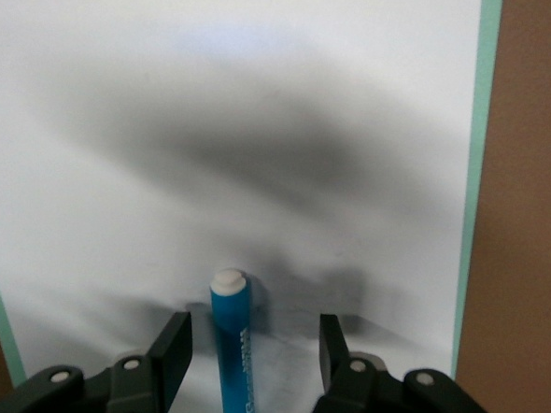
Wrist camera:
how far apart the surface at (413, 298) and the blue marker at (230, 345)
8.4 centimetres.
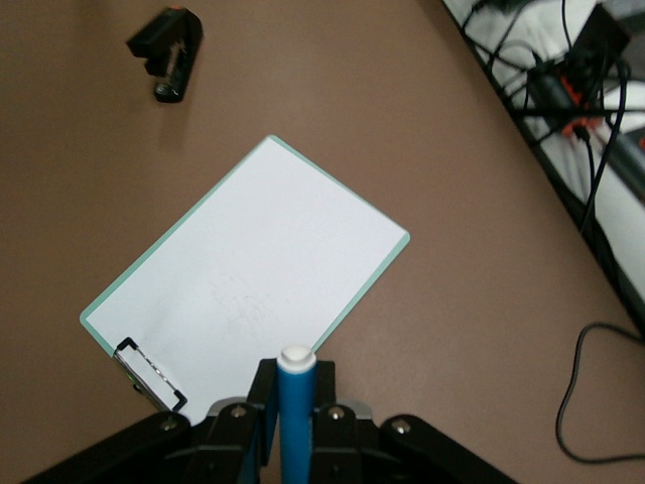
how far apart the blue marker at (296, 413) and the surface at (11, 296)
44.9 centimetres.
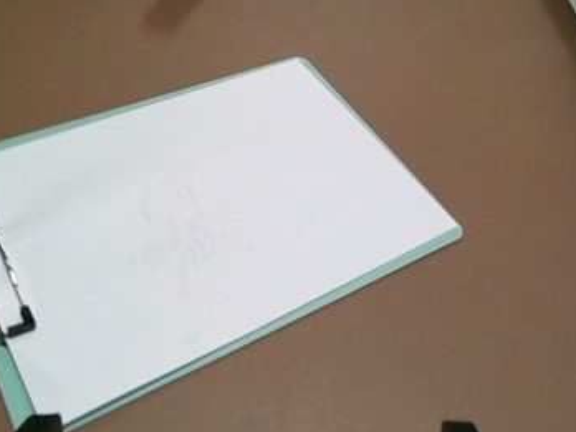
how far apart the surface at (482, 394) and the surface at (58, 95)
37.5 centimetres.
